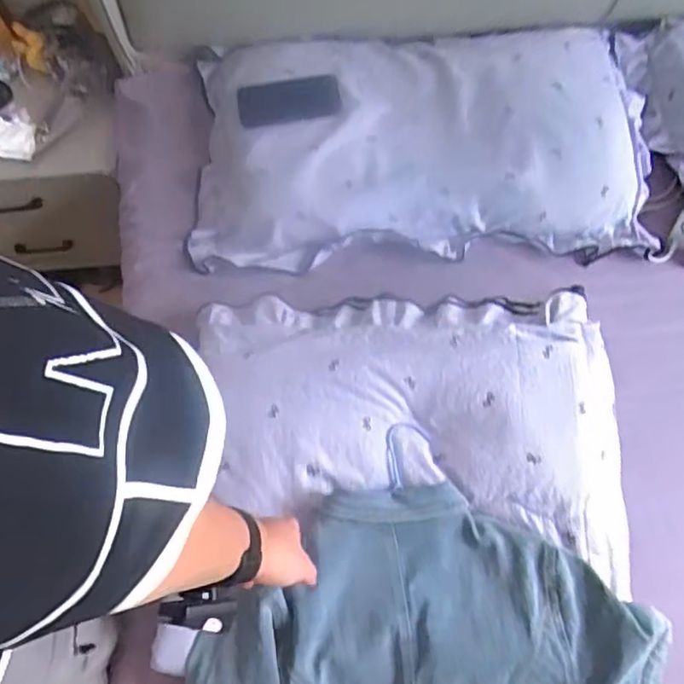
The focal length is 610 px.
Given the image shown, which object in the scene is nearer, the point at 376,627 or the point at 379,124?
the point at 376,627

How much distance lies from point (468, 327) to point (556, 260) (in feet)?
0.901

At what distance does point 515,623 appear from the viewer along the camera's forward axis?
0.687 meters

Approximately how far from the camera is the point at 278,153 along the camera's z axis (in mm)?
958

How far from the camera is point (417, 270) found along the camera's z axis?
0.980m

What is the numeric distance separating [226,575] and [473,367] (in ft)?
1.338

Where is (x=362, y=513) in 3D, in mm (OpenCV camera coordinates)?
(24, 199, 708)

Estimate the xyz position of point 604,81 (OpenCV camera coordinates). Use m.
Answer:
(0.432, -0.429, 1.002)

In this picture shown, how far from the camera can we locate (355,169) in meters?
0.953

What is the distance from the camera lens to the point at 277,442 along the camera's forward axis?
77.8cm

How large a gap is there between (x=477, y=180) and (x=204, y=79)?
0.519 metres

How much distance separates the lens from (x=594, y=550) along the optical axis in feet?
2.350

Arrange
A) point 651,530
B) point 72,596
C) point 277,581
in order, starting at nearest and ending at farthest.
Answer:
point 72,596, point 277,581, point 651,530

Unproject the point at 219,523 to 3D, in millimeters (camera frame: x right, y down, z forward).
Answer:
(-96, 142, 477)

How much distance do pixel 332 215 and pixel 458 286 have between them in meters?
0.233

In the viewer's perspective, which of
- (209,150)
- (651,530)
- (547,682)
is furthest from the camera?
(209,150)

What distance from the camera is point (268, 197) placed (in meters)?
0.960

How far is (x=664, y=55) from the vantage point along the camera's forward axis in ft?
3.481

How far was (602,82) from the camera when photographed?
39.45 inches

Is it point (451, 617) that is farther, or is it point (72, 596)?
point (451, 617)

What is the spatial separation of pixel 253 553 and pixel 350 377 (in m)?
0.287

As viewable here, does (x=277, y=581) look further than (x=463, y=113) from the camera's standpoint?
No

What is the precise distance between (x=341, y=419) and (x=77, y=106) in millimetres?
809
